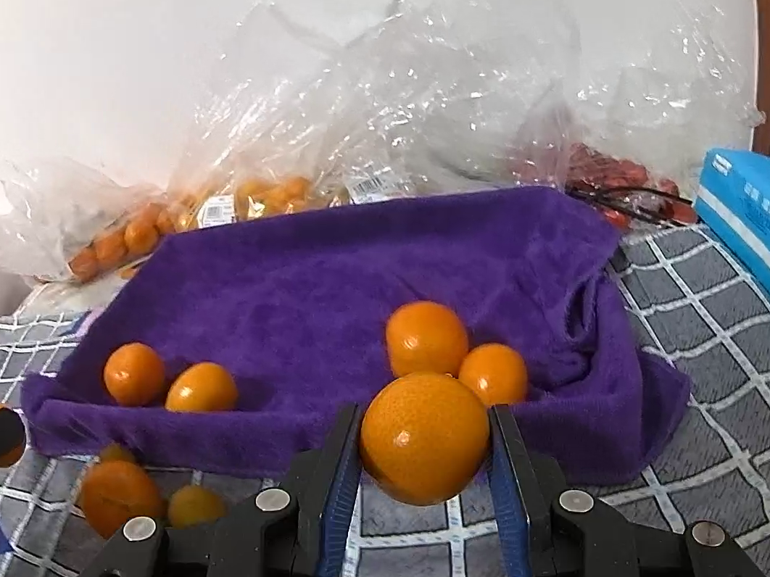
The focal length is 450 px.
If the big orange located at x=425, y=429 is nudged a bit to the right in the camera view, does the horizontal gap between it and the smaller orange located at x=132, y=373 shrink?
no

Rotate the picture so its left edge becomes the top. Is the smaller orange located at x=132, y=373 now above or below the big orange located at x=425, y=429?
above

